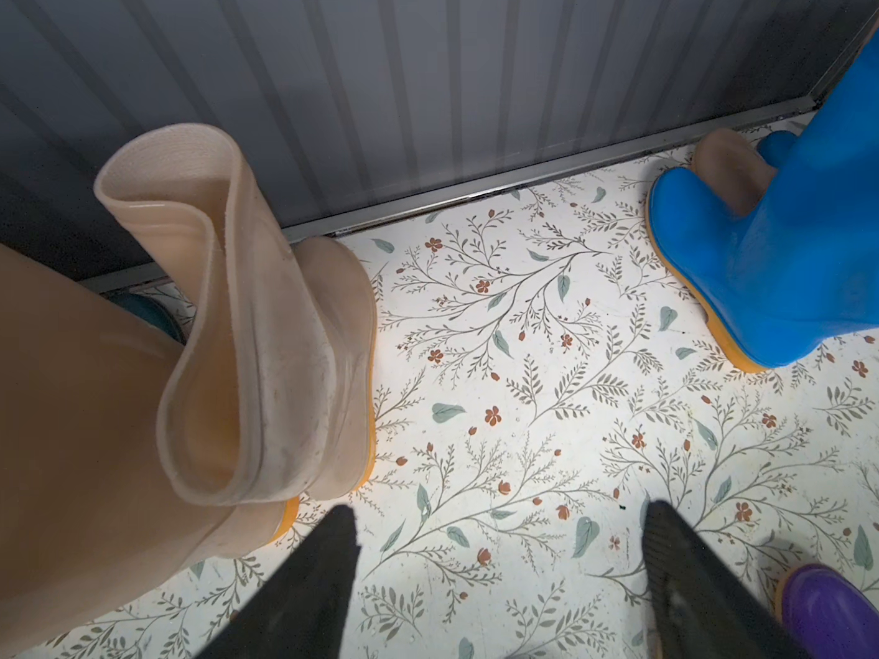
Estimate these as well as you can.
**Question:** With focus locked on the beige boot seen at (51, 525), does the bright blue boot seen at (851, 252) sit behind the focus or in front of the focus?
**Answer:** Behind the focus

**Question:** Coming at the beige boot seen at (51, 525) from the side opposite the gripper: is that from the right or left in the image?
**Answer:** Left

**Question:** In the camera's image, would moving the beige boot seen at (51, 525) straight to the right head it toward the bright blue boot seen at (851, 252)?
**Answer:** Yes

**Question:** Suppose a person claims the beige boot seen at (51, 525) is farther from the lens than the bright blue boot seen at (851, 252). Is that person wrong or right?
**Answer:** Wrong

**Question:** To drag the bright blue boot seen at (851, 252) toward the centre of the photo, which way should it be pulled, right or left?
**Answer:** Left

